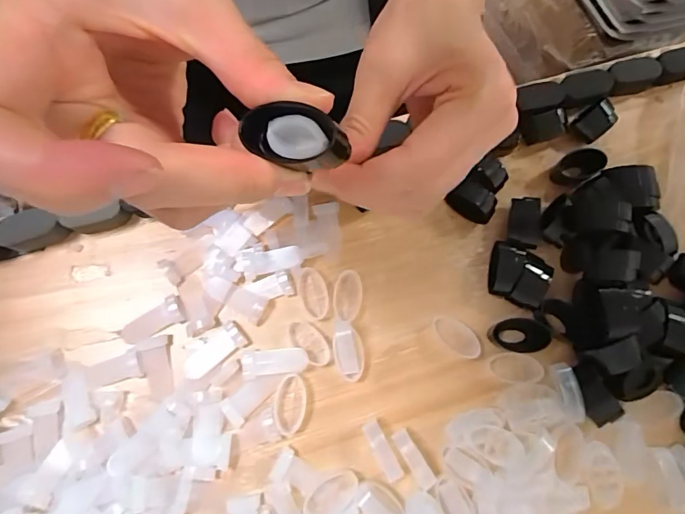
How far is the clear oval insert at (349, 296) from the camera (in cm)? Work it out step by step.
Edge pixels: (349, 269), (346, 322)
Actual span ≈ 3.4 cm
Span in pixels = √((349 − 346)² + (322 − 269)²) = 53 px
Focal length ≈ 450 px
Depth = focal length × actual span ÷ span in pixels = 450 × 3.4 ÷ 53 = 28.9 cm
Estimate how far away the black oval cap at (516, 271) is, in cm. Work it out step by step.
Edge pixels: (489, 262), (549, 289)
Actual span ≈ 4.2 cm
Span in pixels = √((549 − 489)² + (289 − 262)²) = 66 px
Depth = focal length × actual span ÷ span in pixels = 450 × 4.2 ÷ 66 = 28.6 cm
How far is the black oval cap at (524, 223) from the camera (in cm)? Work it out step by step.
Edge pixels: (525, 197), (525, 248)
Actual span ≈ 3.4 cm
Span in pixels = 248 − 197 = 51 px
Depth = focal length × actual span ÷ span in pixels = 450 × 3.4 ÷ 51 = 30.0 cm
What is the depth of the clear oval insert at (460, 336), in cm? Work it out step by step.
Edge pixels: (434, 320), (481, 355)
Actual span ≈ 3.6 cm
Span in pixels = √((481 − 434)² + (355 − 320)²) = 59 px
Depth = focal length × actual span ÷ span in pixels = 450 × 3.6 ÷ 59 = 27.5 cm
